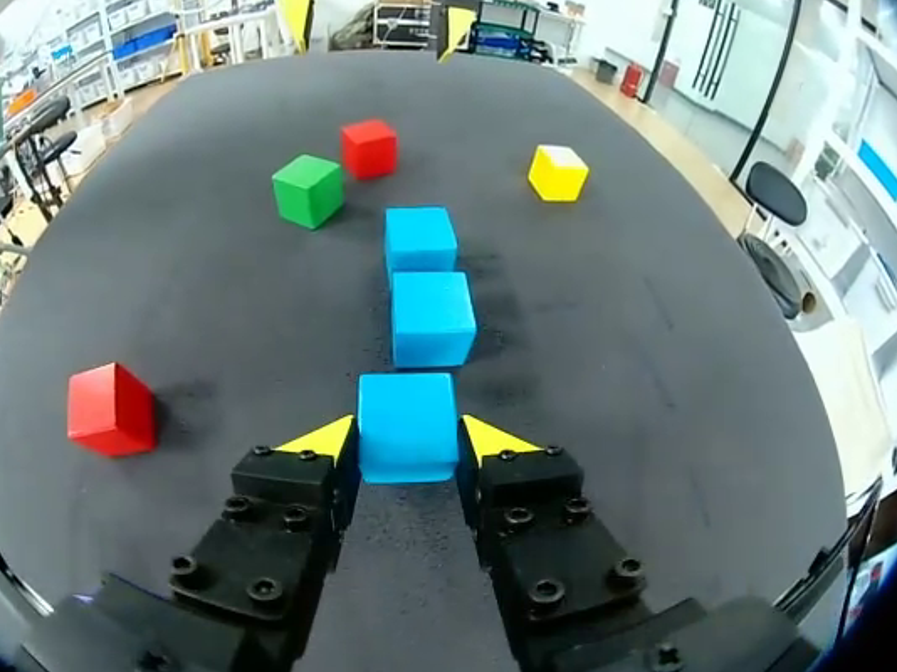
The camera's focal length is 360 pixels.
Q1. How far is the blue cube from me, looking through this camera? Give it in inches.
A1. 3.8 inches

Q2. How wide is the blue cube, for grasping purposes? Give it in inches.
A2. 1.1 inches

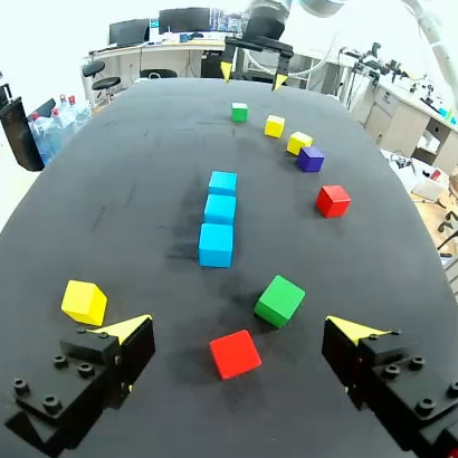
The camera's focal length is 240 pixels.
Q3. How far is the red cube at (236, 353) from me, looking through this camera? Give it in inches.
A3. 6.1 inches

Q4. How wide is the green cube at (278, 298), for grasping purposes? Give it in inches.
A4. 1.2 inches

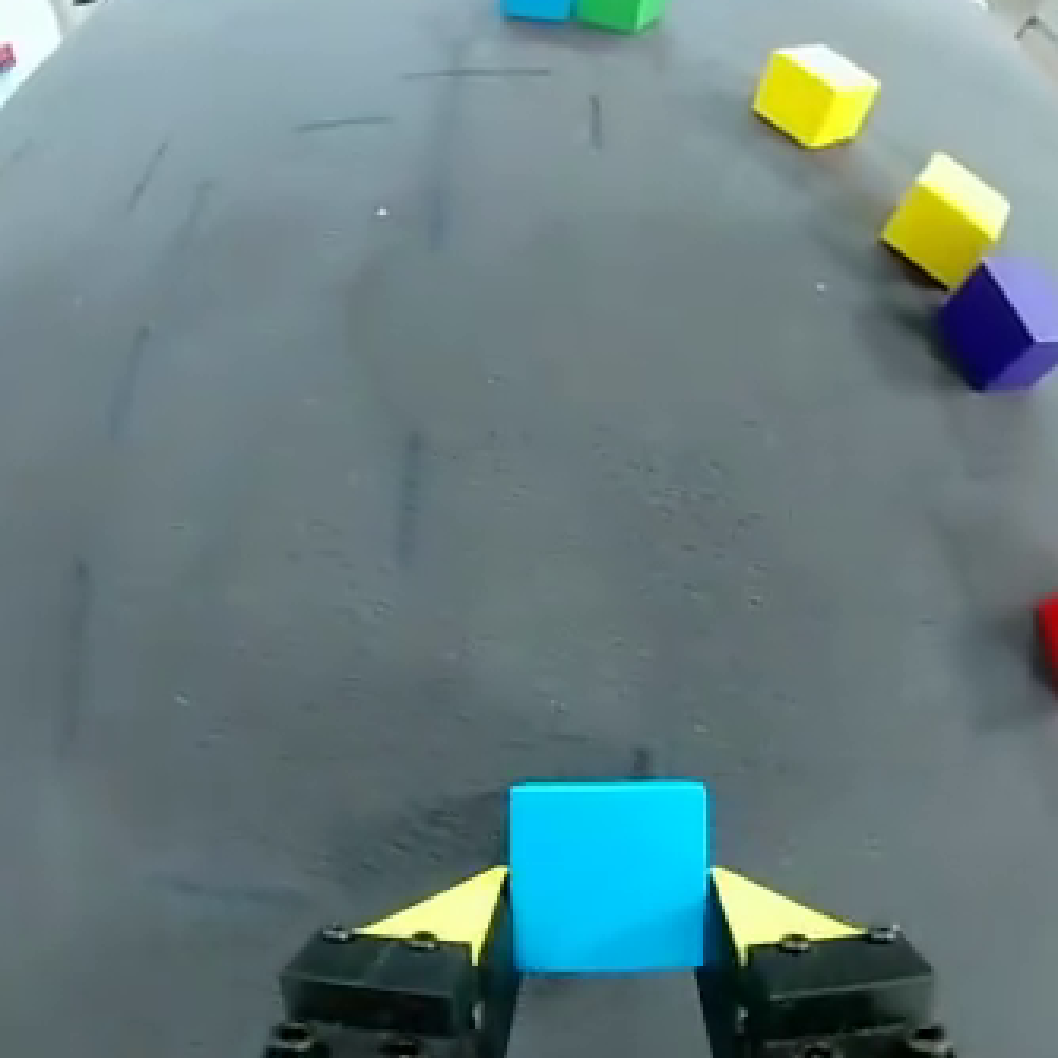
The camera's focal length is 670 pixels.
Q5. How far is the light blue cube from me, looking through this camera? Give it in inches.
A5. 3.8 inches

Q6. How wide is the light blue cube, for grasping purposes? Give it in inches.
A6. 1.2 inches

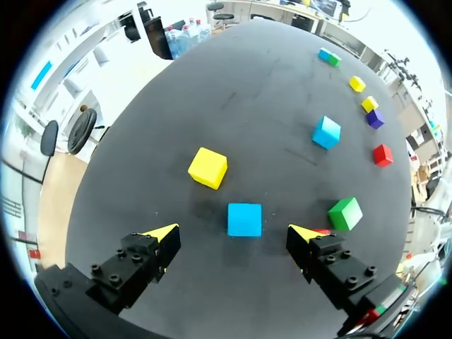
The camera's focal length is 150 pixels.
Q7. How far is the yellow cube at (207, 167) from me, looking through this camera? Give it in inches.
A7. 5.6 inches

